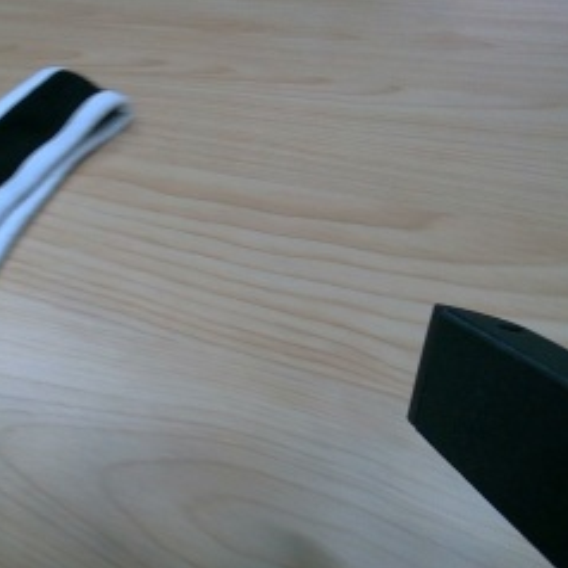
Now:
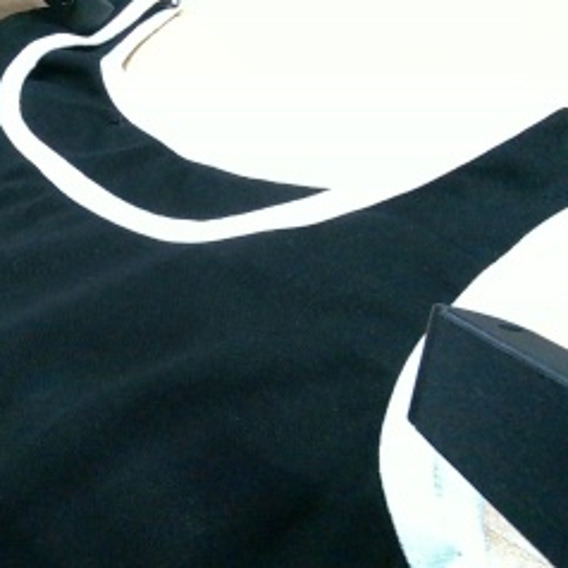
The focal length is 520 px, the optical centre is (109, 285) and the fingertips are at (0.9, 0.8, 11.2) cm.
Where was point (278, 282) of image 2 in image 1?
out of view
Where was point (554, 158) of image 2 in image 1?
[54, 106]
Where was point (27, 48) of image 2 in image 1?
out of view
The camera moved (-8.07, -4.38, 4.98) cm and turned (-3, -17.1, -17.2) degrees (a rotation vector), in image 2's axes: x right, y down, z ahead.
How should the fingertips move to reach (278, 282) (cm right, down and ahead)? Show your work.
Same point in image 1: out of view, so can't triangulate
Depth ≈ 15.4 cm
Right of the camera = (x − centre x) × depth / focal length = (278 − 109) × 15.4 / 520 = 5.0 cm
Down from the camera = (y − centre y) × depth / focal length = (282 − 285) × 15.4 / 520 = -0.1 cm
Offset = (right, down, depth) − fingertips = (5.0, -0.1, 15.4) − (0.9, 0.8, 11.2) = (4.1, -0.9, 4.2) cm
Between the fingers? no
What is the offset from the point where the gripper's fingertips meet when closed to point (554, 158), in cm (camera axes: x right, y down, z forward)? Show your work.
Same point in image 1: (54, 106)
Lens distortion: small
With the camera's turn undone = (54, 106) rotated by (3, 17.1, 17.2) degrees = (272, 85)
Parallax in x = 272 − 554 = -282 px
Pixels from centre = 272 − 109 = 163 px
Depth = (focal length × move right − pixels from centre × move ahead) / parallax = (520 × (-8.07) − 163 × 4.98) / (-282) = (-4196.4 − 811.74) / (-282) = -5008.14 / (-282) = 17.8 cm
Right of the camera ≈ 15.4 cm
Down from the camera ≈ -4.4 cm
Offset = (right, down, depth) − fingertips = (15.4, -4.4, 17.8) − (0.9, 0.8, 11.2) = (14.5, -5.2, 6.6) cm
Between the fingers? no
